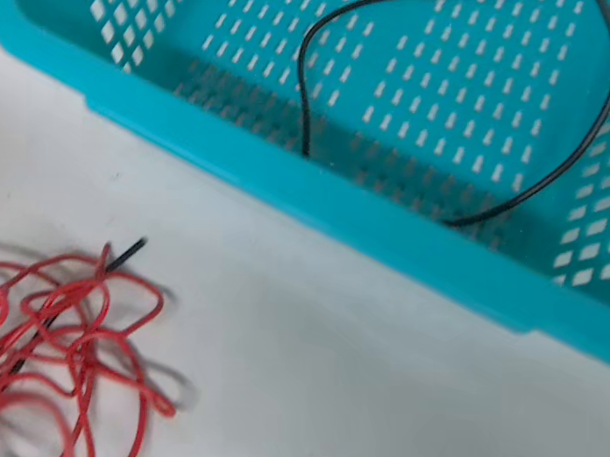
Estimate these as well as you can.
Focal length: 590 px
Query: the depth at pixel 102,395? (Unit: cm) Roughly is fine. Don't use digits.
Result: twenty-five centimetres
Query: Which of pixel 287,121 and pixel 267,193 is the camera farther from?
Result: pixel 287,121
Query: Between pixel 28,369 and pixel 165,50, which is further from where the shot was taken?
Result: pixel 165,50
